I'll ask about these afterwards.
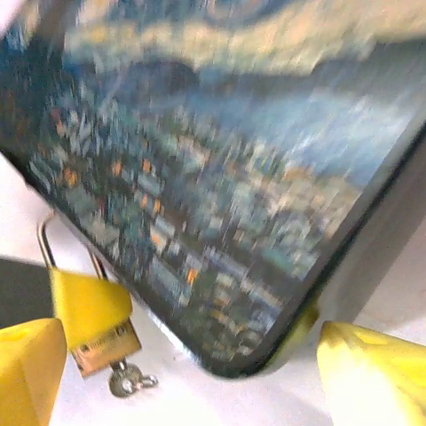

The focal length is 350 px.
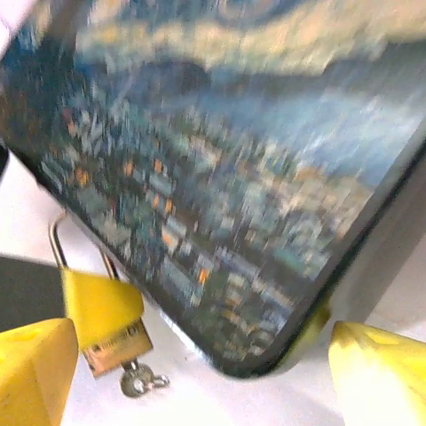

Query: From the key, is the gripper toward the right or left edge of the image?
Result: right
